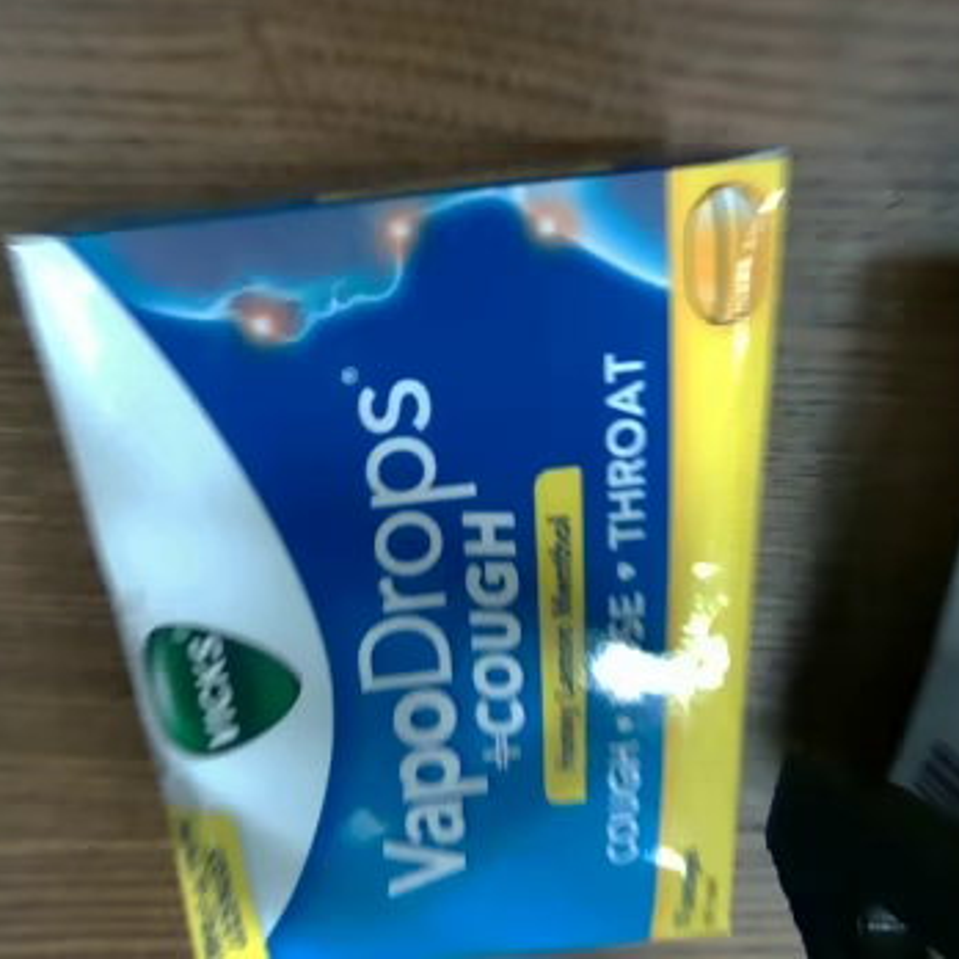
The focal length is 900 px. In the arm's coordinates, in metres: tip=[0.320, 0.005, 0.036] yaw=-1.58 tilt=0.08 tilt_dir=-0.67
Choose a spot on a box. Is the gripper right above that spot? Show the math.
Box: at (409, 395)
Where the gripper would land: (359, 684)
Offset right in the image ≈ 0.006 m
Offset up in the image ≈ 0.037 m
Image right, in the arm's axes = (cos(yaw), sin(yaw)) = (cos(-1.58), sin(-1.58)) = (-0.009, -1.000)
Image up, in the arm's axes = (-sin(yaw), cos(yaw)) = (1.000, -0.009)
Move = offset right * image right + offset up * image up = 0.006 * (-0.009, -1.000) + 0.037 * (1.000, -0.009) = (0.037, -0.006) m
Goal = tip + move = (0.320, 0.005) + (0.037, -0.006) = (0.357, -0.001) m
Distance to move = sqrt(0.037^2 + (-0.006)^2) = 0.037 m
Lined up (within 0.02 m)? 0.037 >= 0.02, so no
